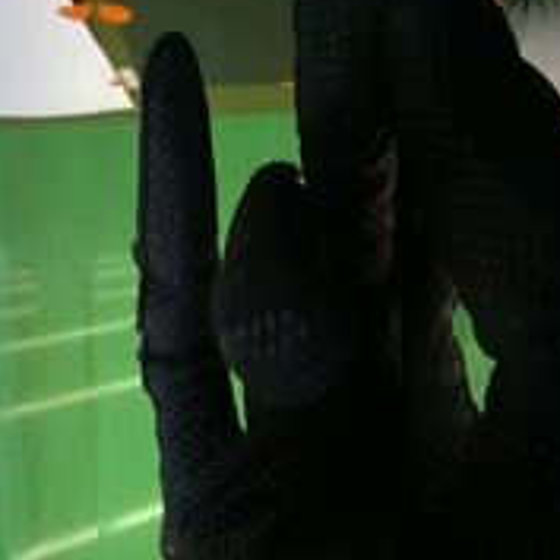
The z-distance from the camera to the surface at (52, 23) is 18.1 cm.
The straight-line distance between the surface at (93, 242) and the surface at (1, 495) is 32.8 cm.
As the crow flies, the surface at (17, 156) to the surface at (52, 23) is 62.9 cm.
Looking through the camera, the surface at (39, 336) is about 73.4 cm away.
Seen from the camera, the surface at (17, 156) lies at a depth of 68.6 cm.
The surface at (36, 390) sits 74.5 cm from the camera.
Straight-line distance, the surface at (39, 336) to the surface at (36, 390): 6.3 cm.
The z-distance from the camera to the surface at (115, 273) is 75.8 cm.
